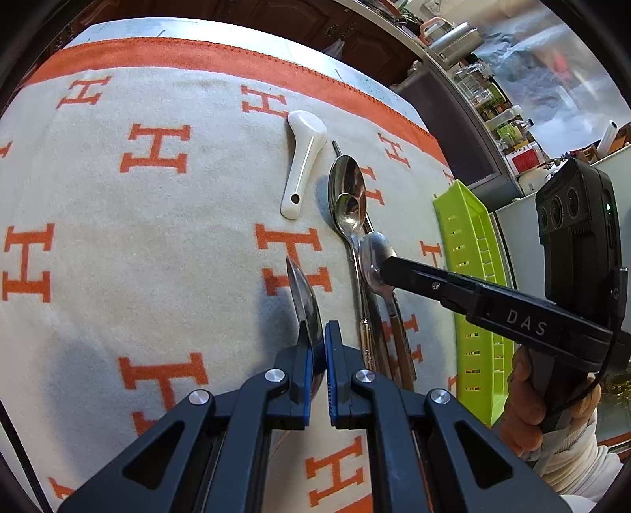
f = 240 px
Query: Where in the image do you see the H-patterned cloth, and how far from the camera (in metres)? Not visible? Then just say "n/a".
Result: (x=158, y=244), 0.110 metres
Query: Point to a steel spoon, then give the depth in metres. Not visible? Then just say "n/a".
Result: (x=302, y=296), 0.110 metres
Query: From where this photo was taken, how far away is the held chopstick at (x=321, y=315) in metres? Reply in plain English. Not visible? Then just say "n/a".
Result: n/a
